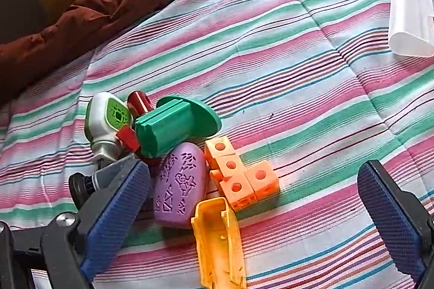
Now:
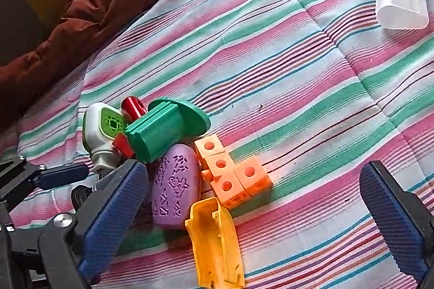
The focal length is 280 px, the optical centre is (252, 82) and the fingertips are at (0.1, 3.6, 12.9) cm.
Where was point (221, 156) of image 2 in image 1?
[232, 157]
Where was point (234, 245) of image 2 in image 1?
[238, 247]
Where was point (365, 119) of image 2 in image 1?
[373, 135]
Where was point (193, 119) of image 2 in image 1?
[205, 119]
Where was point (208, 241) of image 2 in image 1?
[210, 242]
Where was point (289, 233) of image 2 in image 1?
[294, 238]
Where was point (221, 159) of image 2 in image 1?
[231, 161]
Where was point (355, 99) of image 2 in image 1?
[364, 116]
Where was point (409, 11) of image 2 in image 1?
[420, 39]
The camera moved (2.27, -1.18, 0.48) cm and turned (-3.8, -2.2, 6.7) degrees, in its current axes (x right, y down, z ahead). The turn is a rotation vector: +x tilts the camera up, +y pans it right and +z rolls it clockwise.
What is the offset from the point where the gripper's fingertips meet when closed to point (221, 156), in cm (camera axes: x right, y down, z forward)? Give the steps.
In image 1: (232, 157)
Lens distortion: small
Corrected for the turn = (232, 157) rotated by (3.8, 2.2, -6.7) degrees = (251, 139)
Parallax in x = 251 - 221 = 30 px
Pixels from centre = 251 - 252 = -1 px
Depth = (focal length · move right - pixels from centre · move ahead) / parallax = (280 · 2.27 - (-1) · 0.48) / 30 = (635.6 - (-0.48)) / 30 = 636.08 / 30 = 21.2 cm
Right of the camera = (x - centre x) · depth / focal length = (221 - 252) · 21.2 / 280 = -2.3 cm
Down from the camera = (y - centre y) · depth / focal length = (156 - 82) · 21.2 / 280 = 5.6 cm
Offset = (right, down, depth) - fingertips = (-2.3, 5.6, 21.2) - (0.1, 3.6, 12.9) = (-2.4, 2.0, 8.3) cm
Between the fingers? no
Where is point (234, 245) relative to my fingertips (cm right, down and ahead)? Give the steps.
In image 1: (238, 247)
Lens distortion: too large to triangulate
Estimated depth ≈ 17.4 cm
Right of the camera ≈ -1.3 cm
Down from the camera ≈ 11.5 cm
Offset = (right, down, depth) - fingertips = (-1.3, 11.5, 17.4) - (0.1, 3.6, 12.9) = (-1.4, 7.9, 4.5) cm
Between the fingers? no
